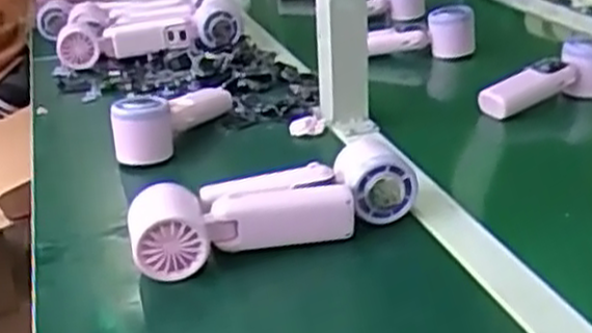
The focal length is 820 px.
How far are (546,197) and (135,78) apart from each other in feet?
1.70

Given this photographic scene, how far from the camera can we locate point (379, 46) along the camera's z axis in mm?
1029

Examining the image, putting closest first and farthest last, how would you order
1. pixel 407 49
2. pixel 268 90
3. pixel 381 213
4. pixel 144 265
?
pixel 144 265 < pixel 381 213 < pixel 268 90 < pixel 407 49

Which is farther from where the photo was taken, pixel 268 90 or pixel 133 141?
pixel 268 90

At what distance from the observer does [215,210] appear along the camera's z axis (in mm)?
605

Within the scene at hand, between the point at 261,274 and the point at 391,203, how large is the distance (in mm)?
116

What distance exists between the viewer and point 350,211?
2.017 feet

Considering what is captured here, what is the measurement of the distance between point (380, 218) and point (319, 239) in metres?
0.06

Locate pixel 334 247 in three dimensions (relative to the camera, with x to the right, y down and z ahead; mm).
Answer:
(30, 62, 630)

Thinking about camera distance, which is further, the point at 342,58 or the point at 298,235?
the point at 342,58

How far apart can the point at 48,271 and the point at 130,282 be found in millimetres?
75

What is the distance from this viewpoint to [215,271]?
0.61 m

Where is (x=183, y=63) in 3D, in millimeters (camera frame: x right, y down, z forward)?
(-141, -127, 1022)

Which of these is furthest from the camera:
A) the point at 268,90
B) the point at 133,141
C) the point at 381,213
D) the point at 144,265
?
the point at 268,90

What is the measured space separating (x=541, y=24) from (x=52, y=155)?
84.1 centimetres

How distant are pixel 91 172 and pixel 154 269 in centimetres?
20.9

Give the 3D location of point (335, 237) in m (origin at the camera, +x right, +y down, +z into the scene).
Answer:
(0.031, 0.054, 0.622)

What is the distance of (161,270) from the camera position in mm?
587

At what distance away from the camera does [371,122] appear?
0.84m

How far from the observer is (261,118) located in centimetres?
87.6

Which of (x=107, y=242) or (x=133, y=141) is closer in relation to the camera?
(x=107, y=242)

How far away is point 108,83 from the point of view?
102.0 cm

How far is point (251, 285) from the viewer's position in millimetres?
615
